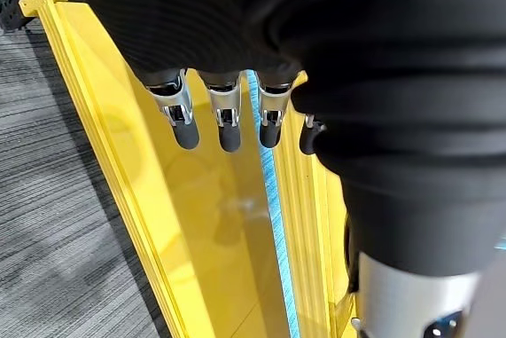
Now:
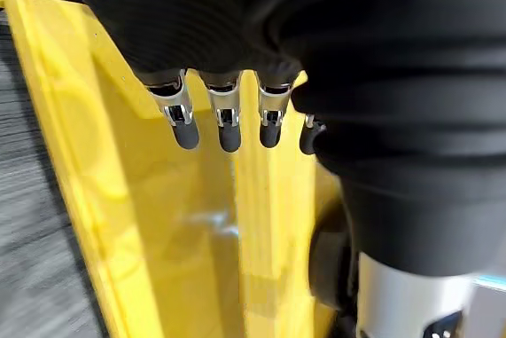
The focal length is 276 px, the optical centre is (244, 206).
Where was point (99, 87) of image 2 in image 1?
[130, 83]
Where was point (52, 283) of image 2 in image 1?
[104, 271]
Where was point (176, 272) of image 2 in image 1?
[215, 255]
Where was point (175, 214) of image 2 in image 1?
[209, 199]
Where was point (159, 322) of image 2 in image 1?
[203, 301]
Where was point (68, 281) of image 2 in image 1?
[118, 269]
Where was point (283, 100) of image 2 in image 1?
on the gripper
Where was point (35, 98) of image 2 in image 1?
[74, 100]
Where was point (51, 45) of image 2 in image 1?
[84, 47]
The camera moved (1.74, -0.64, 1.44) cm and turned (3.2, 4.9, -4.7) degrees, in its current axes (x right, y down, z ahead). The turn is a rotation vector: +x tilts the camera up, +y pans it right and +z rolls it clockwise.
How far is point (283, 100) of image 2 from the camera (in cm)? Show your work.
In image 1: it moves with the camera, so can't triangulate
Depth by eye ≈ 14.2 cm
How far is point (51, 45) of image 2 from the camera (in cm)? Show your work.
In image 1: (84, 47)
Lens distortion: small
Without the rotation = (84, 47) rotated by (-3.2, -4.9, 4.7) degrees = (70, 46)
Parallax in x = 70 - 51 = 19 px
Pixels from centre = 70 - 244 = -174 px
Depth = (focal length * move right - pixels from centre * move ahead) / parallax = (276 * 1.74 - (-174) * 1.44) / 19 = (480.24 - (-250.56)) / 19 = 730.8 / 19 = 38.5 cm
